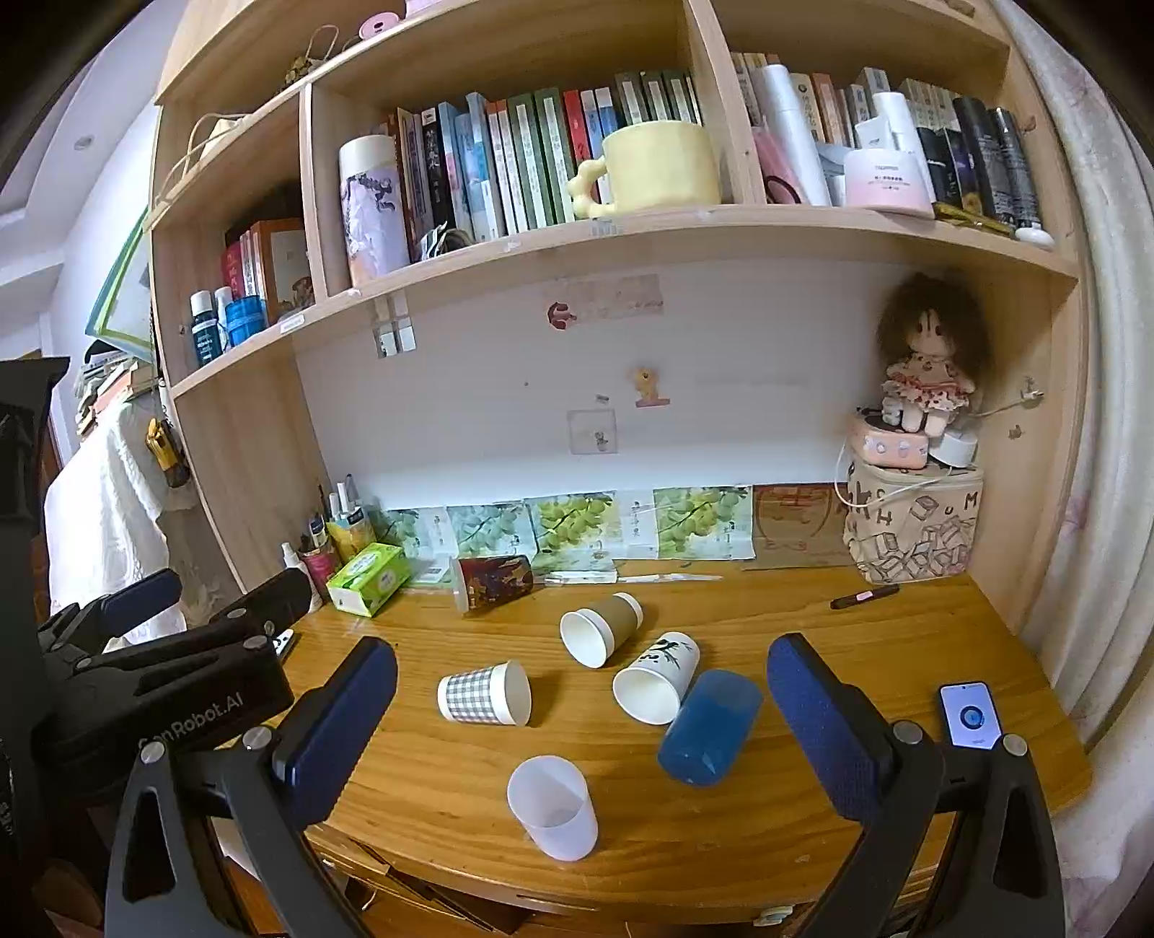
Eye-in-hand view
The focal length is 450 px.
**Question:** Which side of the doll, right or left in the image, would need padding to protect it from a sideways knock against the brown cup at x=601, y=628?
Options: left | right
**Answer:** left

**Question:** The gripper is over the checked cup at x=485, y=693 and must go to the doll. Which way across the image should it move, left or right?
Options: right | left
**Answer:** right

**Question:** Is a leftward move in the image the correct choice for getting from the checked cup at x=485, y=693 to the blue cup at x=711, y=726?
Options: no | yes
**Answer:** no

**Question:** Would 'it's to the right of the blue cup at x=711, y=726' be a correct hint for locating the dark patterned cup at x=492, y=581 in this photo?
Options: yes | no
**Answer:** no

